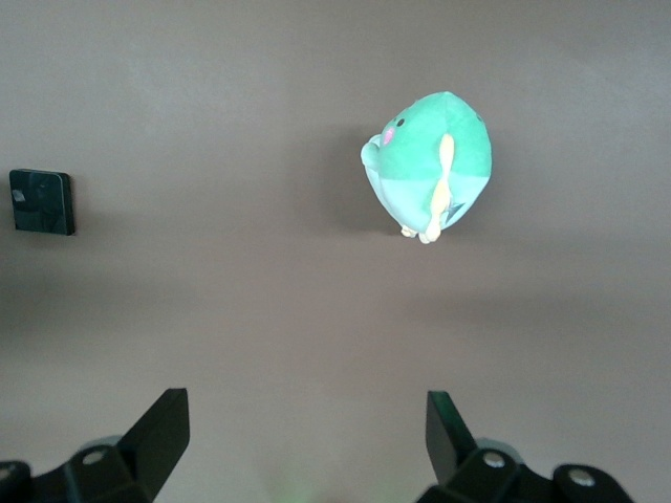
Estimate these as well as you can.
> The spot at pixel [12, 277] is how far from the phone at [41, 202]?
5.3 inches
> The spot at pixel [0, 175] — depth?
21.5 inches
> How far does the camera sit from the phone at [41, 202]?
21.3 inches
> Say the depth of the spot at pixel [193, 216].
21.6 inches
